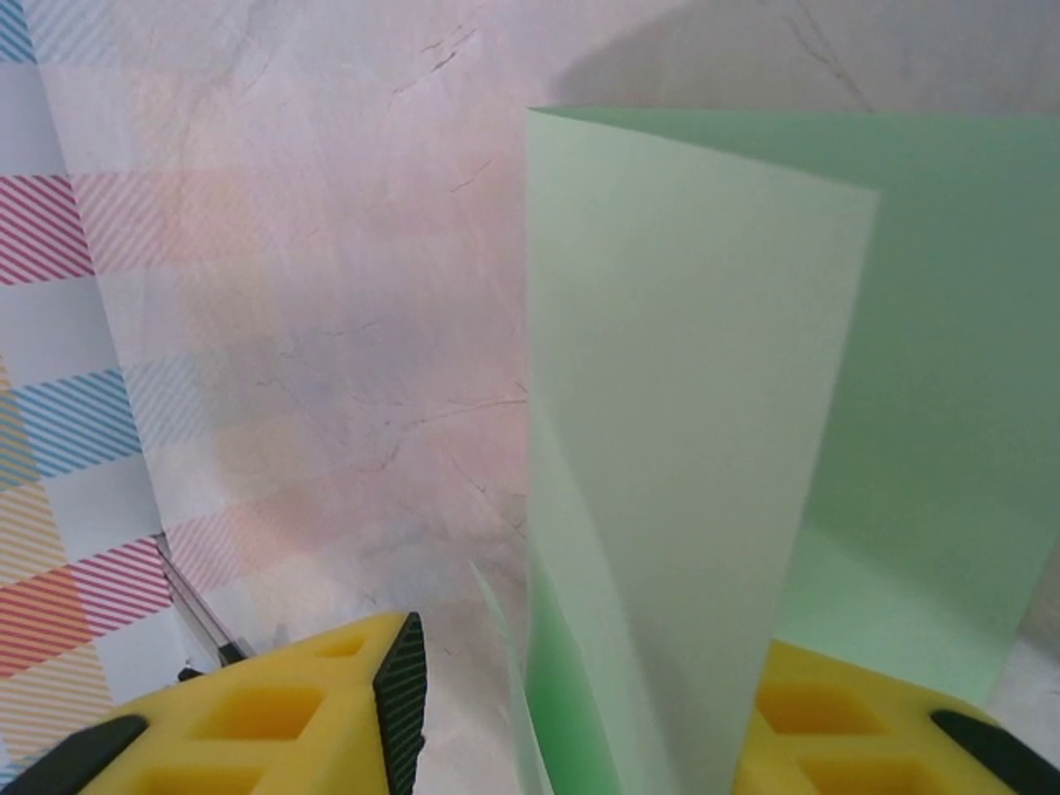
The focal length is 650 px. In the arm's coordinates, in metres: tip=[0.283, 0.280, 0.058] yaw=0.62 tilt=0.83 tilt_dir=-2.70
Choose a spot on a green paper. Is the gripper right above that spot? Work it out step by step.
Green paper: pixel (933, 520)
Going straight down, the gripper lands at: (718, 526)
Offset right in the picture ≈ 0.035 m
Offset up in the picture ≈ 0.015 m
Picture right, in the arm's axes = (cos(yaw), sin(yaw)) = (cos(0.62), sin(0.62)) = (0.814, 0.581)
Picture up, in the arm's axes = (-sin(yaw), cos(yaw)) = (-0.581, 0.814)
Move = offset right × picture right + offset up × picture up = 0.035 × (0.814, 0.581) + 0.015 × (-0.581, 0.814) = (0.020, 0.033) m
Target = tip + move = (0.283, 0.280) + (0.020, 0.033) = (0.303, 0.313) m
Distance to move = √(0.020² + 0.033²) = 0.039 m
Lined up (within 0.02 m)? 0.039 ≥ 0.02, so no
